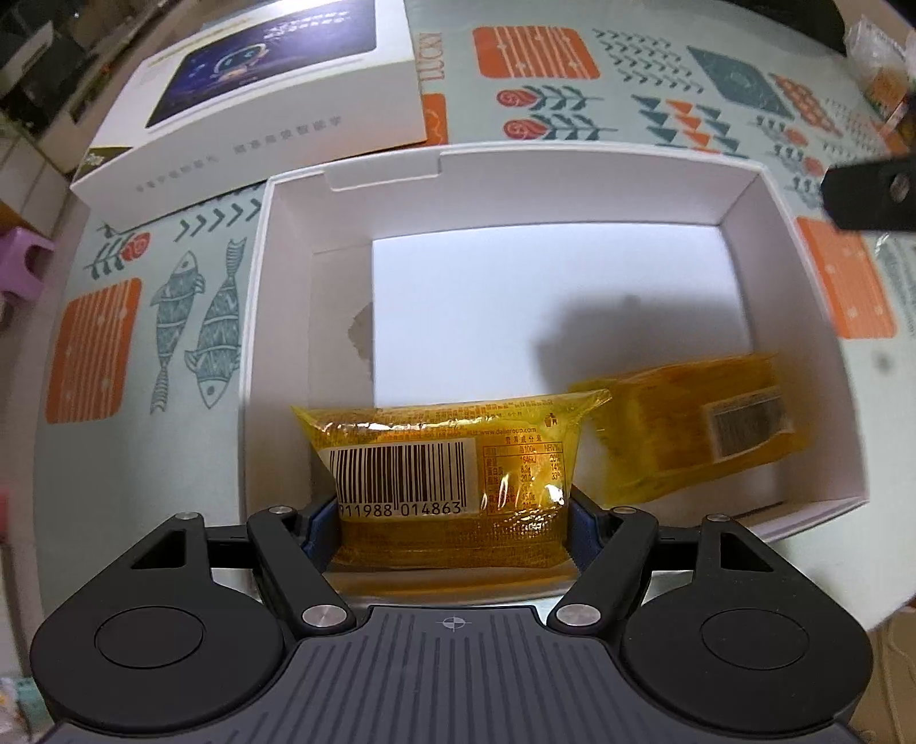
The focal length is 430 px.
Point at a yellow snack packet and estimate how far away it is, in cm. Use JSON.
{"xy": [462, 484], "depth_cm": 11.6}
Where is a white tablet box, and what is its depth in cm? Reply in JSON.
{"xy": [501, 269], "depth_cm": 21.0}
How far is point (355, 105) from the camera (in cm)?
20.5
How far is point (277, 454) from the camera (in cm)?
15.8
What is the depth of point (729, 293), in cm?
20.2
